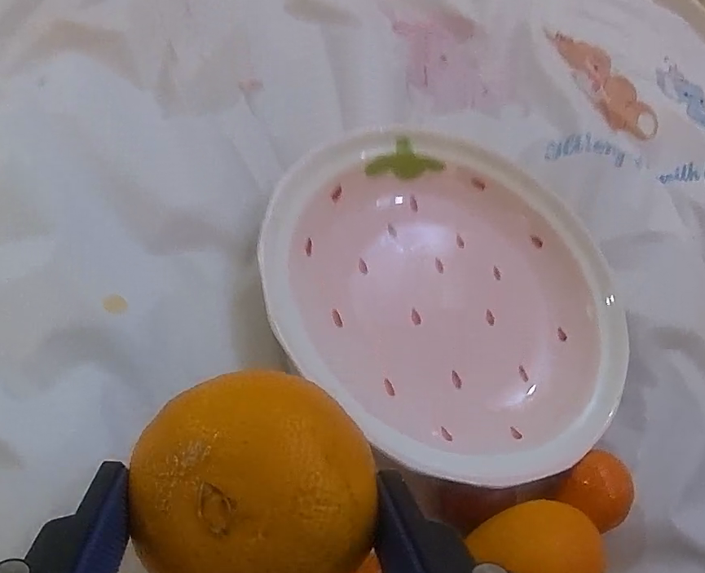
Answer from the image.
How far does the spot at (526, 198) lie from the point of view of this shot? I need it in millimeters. The depth of the spot at (526, 198) is 291 mm.
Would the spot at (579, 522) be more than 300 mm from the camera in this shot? no
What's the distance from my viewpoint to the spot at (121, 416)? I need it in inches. In this image, the depth of the spot at (121, 416) is roughly 6.9 in.
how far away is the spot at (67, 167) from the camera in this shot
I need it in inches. The camera is separated from the spot at (67, 167) by 8.9 in.
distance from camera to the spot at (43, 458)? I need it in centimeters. In camera coordinates, the spot at (43, 458) has a depth of 15.4 cm.
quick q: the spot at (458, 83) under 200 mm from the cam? no
